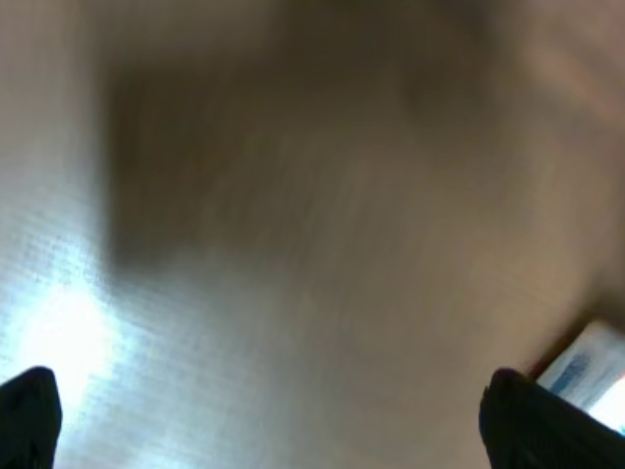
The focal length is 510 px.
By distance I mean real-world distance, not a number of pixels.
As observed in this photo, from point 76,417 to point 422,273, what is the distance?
12.0cm

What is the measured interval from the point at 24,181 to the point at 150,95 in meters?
0.044

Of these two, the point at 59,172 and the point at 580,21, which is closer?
the point at 59,172

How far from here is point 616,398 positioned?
20.1 centimetres

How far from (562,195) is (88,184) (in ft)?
0.504

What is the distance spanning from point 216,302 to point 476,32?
0.117m

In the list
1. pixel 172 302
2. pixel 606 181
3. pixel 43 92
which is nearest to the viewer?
pixel 43 92

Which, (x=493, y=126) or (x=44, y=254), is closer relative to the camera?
(x=44, y=254)

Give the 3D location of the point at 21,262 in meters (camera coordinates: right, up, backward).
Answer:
(-0.086, -0.008, -0.143)

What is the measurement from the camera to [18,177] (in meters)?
0.138

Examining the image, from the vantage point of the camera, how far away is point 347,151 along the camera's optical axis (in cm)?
15.9

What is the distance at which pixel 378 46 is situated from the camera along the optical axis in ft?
0.510

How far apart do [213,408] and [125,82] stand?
4.14 inches

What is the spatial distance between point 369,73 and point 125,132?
0.075m

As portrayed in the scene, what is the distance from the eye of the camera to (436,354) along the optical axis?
180mm

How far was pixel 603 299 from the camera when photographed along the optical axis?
0.192 m

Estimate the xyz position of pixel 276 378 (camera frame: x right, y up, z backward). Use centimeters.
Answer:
(-1.2, -4.7, -16.9)

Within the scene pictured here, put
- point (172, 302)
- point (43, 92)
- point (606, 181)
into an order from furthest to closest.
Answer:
point (606, 181) > point (172, 302) > point (43, 92)

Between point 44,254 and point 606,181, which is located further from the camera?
point 606,181

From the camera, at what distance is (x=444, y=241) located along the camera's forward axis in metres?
0.173

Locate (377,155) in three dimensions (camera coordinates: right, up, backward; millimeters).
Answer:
(20, 25, -162)

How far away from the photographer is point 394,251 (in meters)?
0.169

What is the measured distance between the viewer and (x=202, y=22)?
14.2cm
